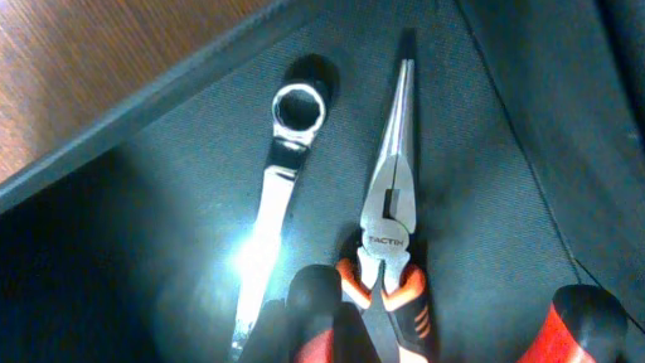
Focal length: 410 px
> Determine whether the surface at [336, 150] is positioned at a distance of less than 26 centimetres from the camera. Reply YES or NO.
YES.
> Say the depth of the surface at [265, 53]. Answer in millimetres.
136 millimetres from the camera.
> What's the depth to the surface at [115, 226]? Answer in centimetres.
The surface at [115, 226] sits about 16.8 centimetres away.
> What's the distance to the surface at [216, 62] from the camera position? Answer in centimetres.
About 6.4 centimetres from the camera.
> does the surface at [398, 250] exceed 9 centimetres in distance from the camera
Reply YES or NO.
YES.
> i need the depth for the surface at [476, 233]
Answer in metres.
0.154 metres or so.
